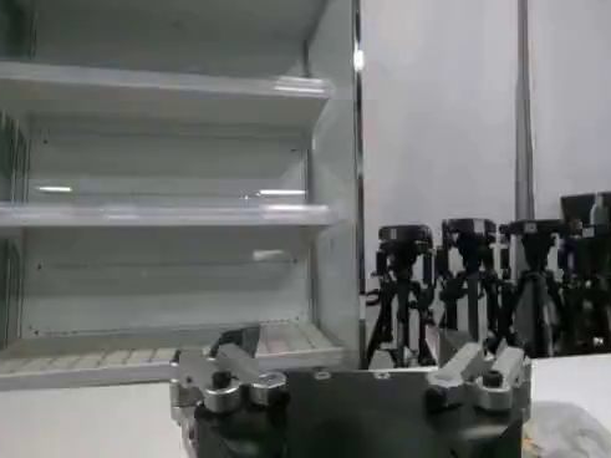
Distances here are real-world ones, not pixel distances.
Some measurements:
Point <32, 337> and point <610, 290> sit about 1.91 m from each other.
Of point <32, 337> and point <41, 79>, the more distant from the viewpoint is point <32, 337>.
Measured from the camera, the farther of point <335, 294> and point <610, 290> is point <610, 290>.
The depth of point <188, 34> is 1.47 m.
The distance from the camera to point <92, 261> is 1.31 m.
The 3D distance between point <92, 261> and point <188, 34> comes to 0.85 m.
